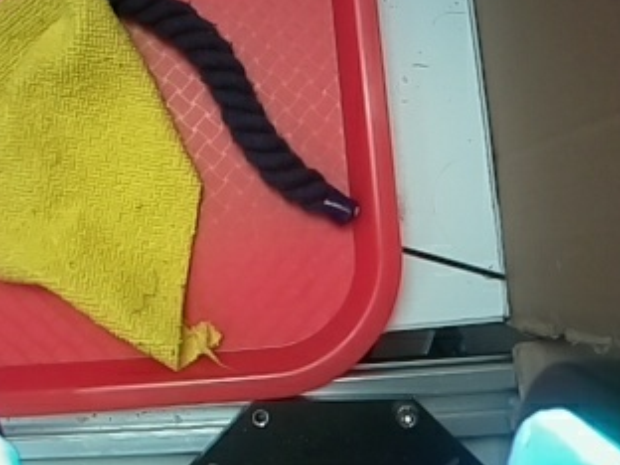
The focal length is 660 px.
Looking through the camera, the spot at pixel (213, 126) is about 29.8cm away.
Straight-line distance, the spot at pixel (257, 402) to the spot at pixel (265, 225): 7.8cm.
Measured in 3D, the distance from the spot at pixel (120, 100) to the spot at pixel (428, 285) is 16.3cm.
The estimated distance from the spot at pixel (309, 241) to the spot at pixel (424, 163) is 6.5cm.
The spot at pixel (309, 241) sits 29.9cm from the camera.
Along the camera's viewing axis, the spot at pixel (428, 285) is 30.5cm out.
The spot at pixel (120, 100) has a depth from the camera of 28.7cm.
